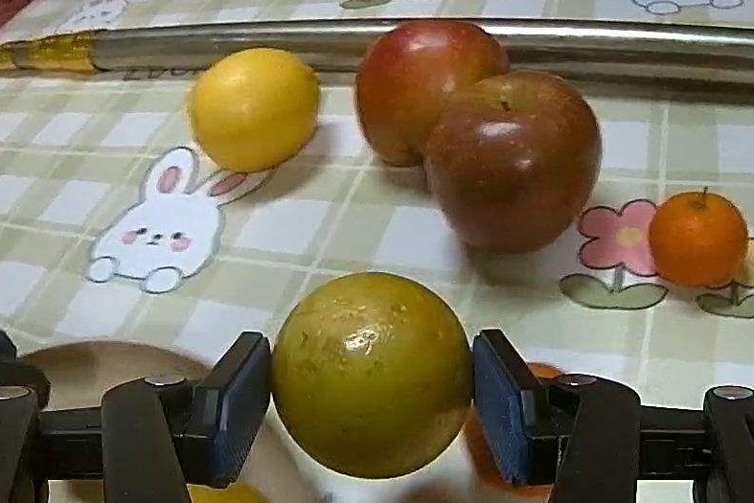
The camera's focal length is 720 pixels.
Hey, how wide's the lemon at (252, 109)? Report lengths in cm. Answer: approximately 6.2 cm
